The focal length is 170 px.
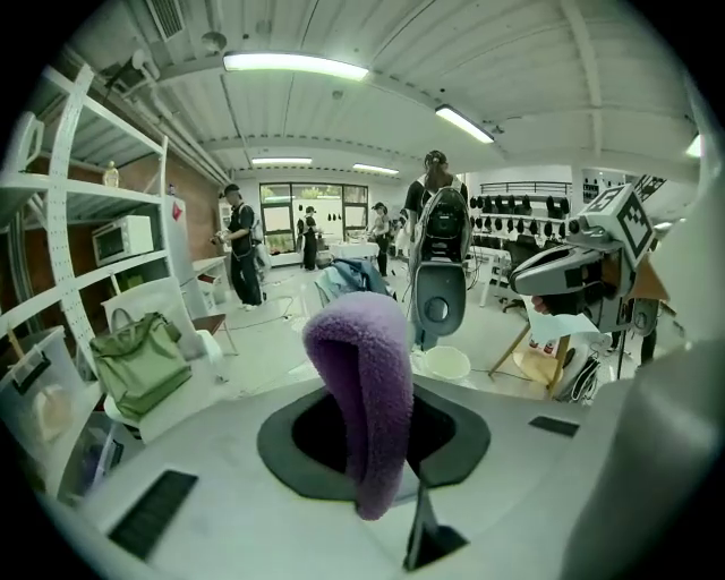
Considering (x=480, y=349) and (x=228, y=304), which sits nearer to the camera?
(x=480, y=349)

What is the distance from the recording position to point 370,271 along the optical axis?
967mm

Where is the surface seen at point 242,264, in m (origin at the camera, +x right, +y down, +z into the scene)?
(-1.641, -0.326, 1.981)

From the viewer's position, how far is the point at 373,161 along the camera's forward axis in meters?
3.62

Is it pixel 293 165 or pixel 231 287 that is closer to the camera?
pixel 231 287

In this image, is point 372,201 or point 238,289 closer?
point 238,289

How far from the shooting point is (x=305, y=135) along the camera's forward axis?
2.45m

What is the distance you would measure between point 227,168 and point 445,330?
5.53m

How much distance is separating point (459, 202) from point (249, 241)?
2334 mm

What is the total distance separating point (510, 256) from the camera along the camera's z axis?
7.197 feet

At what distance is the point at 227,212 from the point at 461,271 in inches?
182.98

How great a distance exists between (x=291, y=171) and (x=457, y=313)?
5.38m

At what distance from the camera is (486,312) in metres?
2.03

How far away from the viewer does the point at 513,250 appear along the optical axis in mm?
2045

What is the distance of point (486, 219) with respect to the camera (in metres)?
2.94

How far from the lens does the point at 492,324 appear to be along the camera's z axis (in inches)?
68.50

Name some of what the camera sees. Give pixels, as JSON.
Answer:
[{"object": "cloth", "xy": [369, 385]}]

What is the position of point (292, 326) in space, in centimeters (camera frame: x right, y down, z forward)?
(-82.4, 42.8, 181.2)
